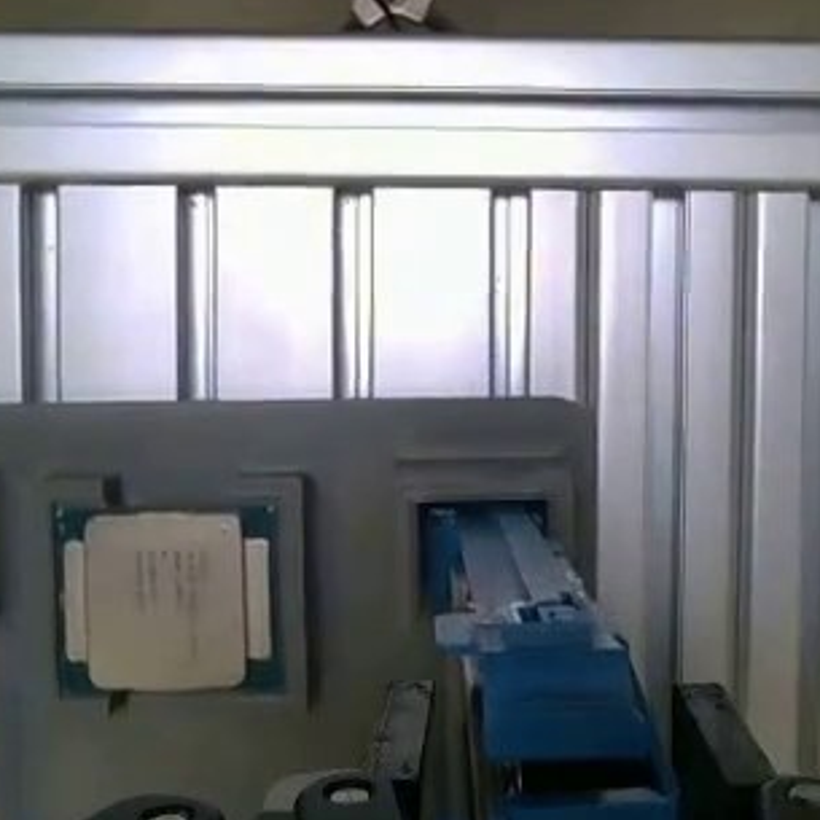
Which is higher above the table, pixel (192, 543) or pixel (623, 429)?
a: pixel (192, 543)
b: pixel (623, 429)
a
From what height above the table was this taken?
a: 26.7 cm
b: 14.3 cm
a
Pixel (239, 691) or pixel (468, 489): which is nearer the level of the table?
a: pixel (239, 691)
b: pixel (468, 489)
a
